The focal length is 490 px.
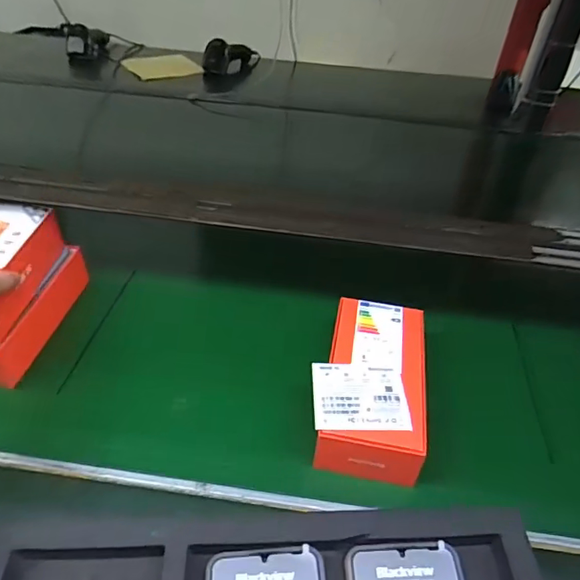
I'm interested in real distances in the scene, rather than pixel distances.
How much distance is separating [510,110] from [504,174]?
152 millimetres

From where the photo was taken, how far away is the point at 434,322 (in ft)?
2.447

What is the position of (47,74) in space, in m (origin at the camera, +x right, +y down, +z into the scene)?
(-0.659, -0.586, 1.342)

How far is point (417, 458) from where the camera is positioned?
41.6 centimetres

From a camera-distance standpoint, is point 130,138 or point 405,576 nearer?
point 405,576

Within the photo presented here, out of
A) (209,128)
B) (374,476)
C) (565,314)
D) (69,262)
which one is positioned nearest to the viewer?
(374,476)

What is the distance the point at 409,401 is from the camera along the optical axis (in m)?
0.447

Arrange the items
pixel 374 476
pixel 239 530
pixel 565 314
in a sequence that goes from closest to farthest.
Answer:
pixel 239 530, pixel 374 476, pixel 565 314

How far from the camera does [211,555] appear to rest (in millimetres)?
337

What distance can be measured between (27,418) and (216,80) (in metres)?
1.129

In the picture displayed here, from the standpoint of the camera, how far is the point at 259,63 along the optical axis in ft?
4.821

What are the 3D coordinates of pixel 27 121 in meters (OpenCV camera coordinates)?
(-0.741, -0.475, 1.390)

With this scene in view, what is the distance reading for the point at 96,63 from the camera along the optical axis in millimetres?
1338

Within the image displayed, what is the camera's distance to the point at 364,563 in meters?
0.336

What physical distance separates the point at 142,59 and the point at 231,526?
4.207 feet

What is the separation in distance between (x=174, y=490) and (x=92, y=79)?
1.266 m

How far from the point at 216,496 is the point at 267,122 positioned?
3.361 feet

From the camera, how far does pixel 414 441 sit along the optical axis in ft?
1.374

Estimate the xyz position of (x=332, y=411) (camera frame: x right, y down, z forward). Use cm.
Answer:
(3.8, 10.7, 43.5)

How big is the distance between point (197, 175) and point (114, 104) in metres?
0.279

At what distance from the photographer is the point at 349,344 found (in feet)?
1.634

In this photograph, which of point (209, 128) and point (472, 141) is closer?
point (209, 128)

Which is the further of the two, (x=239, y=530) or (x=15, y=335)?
(x=15, y=335)
